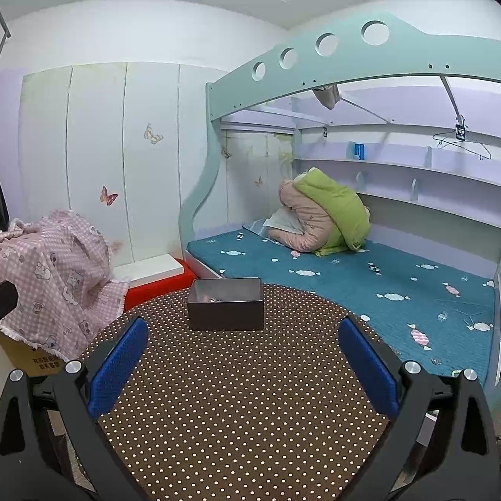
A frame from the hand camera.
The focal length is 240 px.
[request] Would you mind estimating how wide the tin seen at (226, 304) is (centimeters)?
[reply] approximately 14.0 centimeters
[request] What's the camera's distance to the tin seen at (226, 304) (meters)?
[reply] approximately 0.416 meters
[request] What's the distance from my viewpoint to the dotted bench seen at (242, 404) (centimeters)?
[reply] approximately 28.0 centimeters
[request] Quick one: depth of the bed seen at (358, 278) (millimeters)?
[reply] approximately 1165 millimeters
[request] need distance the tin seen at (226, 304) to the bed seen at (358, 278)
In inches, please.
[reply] approximately 39.1 inches
